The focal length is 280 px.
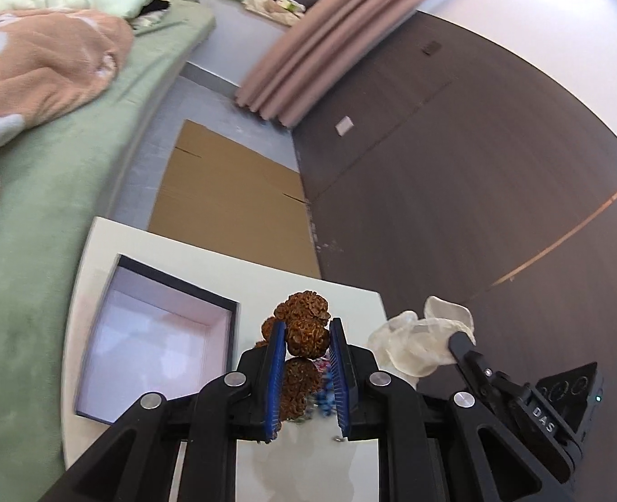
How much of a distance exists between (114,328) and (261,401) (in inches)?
7.30

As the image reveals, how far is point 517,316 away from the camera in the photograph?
54.9 centimetres

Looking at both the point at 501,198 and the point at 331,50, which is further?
the point at 331,50

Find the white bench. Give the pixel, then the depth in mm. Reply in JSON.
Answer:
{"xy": [305, 474], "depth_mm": 218}

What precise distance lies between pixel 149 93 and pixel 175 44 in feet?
0.999

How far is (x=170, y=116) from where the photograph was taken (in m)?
1.049

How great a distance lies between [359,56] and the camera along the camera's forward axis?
4.254 ft

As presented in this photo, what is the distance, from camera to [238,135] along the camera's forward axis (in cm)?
132.5

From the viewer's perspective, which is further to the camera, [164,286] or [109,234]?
[109,234]

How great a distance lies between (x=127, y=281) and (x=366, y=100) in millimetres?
1383

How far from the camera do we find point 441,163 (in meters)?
0.848

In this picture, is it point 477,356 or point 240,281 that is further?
point 240,281

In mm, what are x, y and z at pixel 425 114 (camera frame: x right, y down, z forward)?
(465, -545, 942)

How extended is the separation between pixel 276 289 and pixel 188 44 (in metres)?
0.789

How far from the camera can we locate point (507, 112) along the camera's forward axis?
2.190 ft

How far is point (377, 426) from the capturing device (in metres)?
0.063

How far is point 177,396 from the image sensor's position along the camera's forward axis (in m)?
0.191

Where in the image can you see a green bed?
(57, 248)

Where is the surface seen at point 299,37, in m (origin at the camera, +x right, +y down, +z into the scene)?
(-0.043, -1.088, 1.110)
